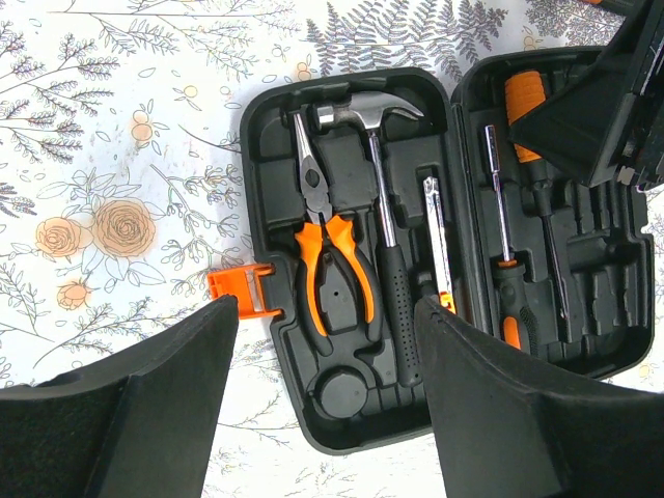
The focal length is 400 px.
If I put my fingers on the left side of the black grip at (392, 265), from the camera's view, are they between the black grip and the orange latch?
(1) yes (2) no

(1)

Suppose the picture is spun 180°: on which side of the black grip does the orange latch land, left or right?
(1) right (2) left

(1)

